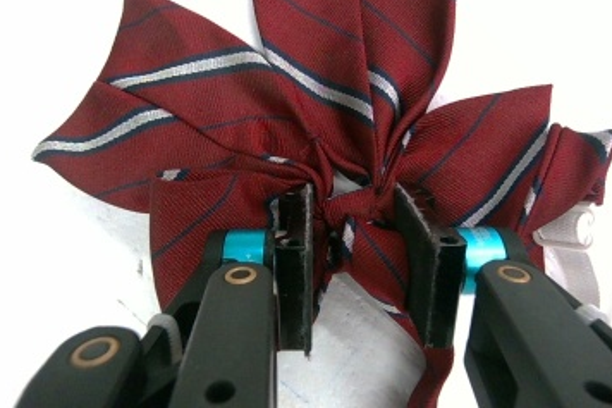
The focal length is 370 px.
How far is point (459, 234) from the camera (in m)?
0.08
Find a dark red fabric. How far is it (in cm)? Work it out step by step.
Position in the image: (212, 123)
Endpoints: (69, 118), (602, 190)
Size in the image = √((602 − 69)² + (190 − 118)²) = 538 px
Physical size ≈ 14.9 cm
Depth = focal length × physical size ÷ size in the image = 370 × 14.9 ÷ 538 = 10.2 cm
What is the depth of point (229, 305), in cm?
6.2
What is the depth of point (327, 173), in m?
0.10
